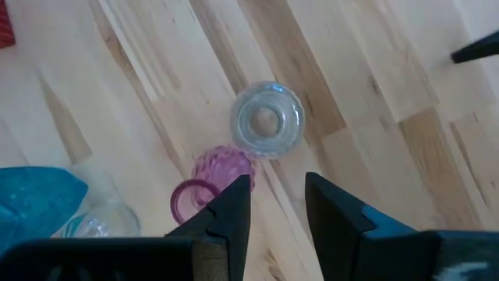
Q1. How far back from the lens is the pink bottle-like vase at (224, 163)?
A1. 22.3cm

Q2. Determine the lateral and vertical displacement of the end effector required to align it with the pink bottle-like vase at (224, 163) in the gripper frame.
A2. Left 3.7cm, down 4.1cm

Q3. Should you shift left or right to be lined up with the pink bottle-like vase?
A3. Left

